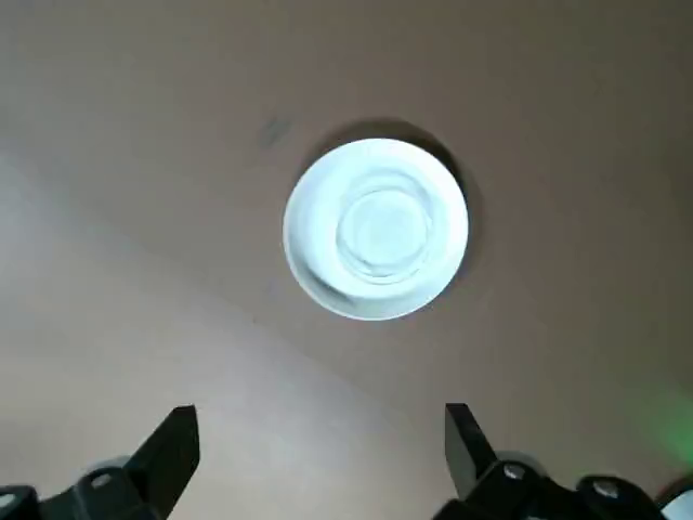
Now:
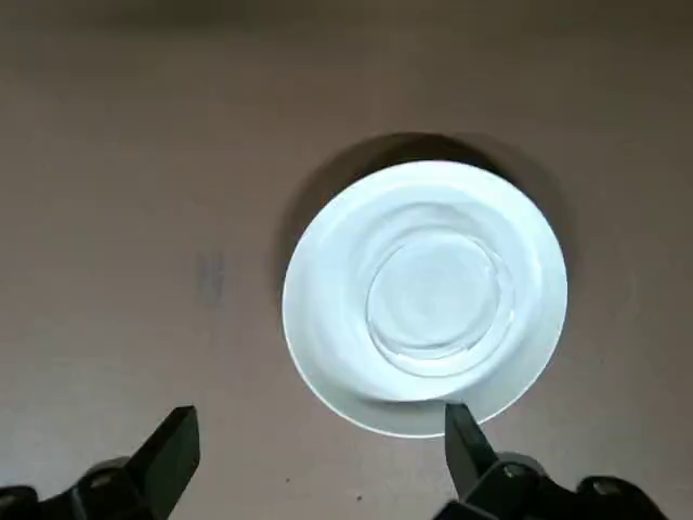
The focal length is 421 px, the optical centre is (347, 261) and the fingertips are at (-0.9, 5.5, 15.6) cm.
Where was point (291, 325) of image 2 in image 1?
[290, 210]
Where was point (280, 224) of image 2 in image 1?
[323, 137]
